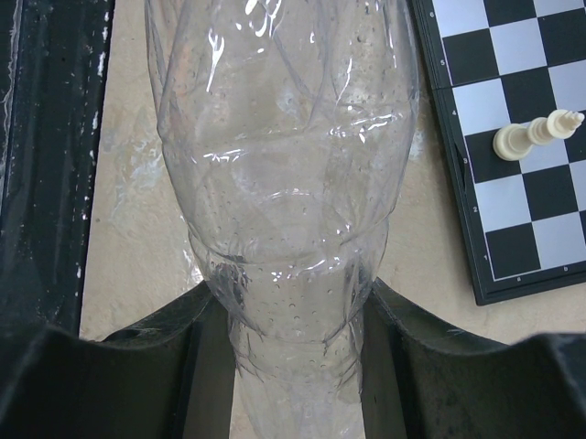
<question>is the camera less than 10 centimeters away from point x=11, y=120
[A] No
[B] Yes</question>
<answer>[A] No</answer>
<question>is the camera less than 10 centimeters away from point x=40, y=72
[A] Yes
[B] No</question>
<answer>[B] No</answer>
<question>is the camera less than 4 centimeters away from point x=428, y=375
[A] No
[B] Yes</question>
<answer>[A] No</answer>
